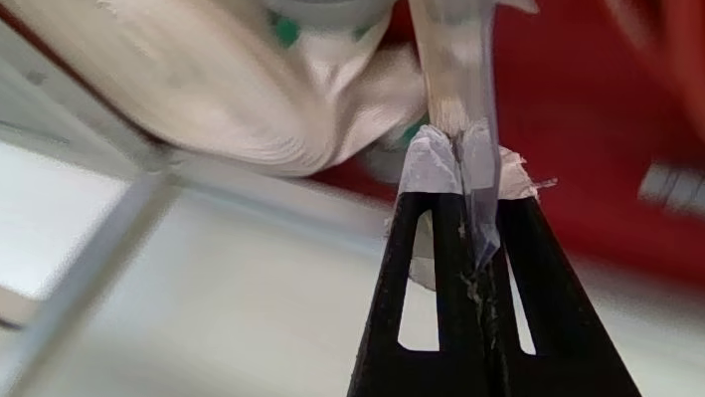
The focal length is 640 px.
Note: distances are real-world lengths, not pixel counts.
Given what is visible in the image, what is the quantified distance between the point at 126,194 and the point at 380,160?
0.220 meters

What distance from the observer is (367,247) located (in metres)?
0.518

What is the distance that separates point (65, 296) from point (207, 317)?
115 mm

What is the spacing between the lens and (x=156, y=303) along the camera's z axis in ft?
1.815

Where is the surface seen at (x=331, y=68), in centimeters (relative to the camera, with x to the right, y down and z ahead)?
(-1.2, -8.4, 42.2)

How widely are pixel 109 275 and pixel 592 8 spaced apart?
0.427 metres

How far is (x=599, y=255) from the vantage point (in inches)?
19.56

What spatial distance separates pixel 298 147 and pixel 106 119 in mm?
155

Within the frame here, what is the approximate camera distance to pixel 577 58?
458 millimetres

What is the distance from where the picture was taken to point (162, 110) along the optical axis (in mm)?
531

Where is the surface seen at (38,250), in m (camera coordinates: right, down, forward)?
(-0.318, 0.052, 0.695)

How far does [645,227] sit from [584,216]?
4.8 cm

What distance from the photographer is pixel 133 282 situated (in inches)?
22.37

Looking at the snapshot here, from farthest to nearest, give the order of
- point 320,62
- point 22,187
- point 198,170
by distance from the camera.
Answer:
1. point 22,187
2. point 198,170
3. point 320,62

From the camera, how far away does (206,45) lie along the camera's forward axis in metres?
0.405

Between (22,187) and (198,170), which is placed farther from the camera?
(22,187)

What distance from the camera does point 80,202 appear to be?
69.6 centimetres

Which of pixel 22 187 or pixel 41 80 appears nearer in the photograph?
pixel 41 80

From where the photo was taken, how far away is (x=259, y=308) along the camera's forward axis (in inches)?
20.72

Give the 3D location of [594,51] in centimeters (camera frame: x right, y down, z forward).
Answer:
(17.0, -10.3, 44.2)

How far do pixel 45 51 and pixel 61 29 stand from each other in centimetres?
4.4

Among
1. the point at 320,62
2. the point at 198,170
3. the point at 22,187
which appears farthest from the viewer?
the point at 22,187

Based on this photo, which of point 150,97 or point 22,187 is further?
point 22,187
